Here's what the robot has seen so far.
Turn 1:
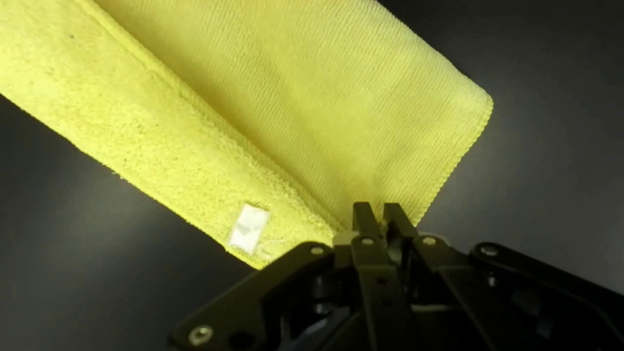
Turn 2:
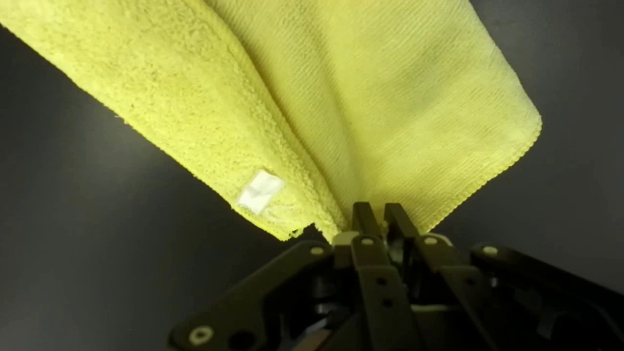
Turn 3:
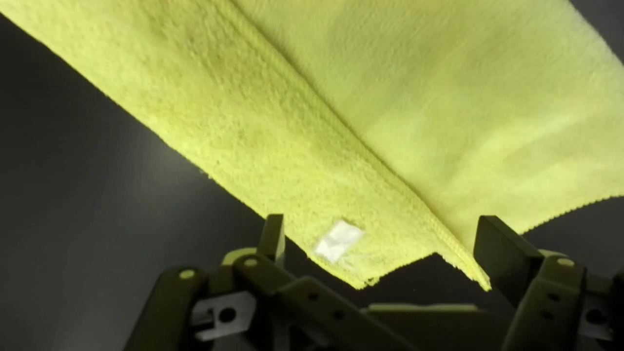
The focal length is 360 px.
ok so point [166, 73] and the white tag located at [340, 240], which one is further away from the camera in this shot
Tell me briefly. The more distant is the white tag located at [340, 240].
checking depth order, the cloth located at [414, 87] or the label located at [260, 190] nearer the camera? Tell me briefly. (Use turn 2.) The cloth is nearer.
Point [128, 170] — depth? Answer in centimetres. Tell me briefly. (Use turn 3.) Somewhere near 22.2 centimeters.
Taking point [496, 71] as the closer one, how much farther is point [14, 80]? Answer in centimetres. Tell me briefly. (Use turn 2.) By about 3.0 centimeters.
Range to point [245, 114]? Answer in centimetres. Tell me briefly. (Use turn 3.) 18.4 centimeters or so.
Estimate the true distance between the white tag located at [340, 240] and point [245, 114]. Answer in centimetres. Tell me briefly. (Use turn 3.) About 10.6 centimeters apart.
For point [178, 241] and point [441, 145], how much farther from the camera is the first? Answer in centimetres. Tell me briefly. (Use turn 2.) 9.5 centimeters.
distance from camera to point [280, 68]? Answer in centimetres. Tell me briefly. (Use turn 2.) Depth: 17.1 centimeters.
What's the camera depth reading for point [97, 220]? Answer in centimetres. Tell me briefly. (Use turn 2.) 26.6 centimeters.
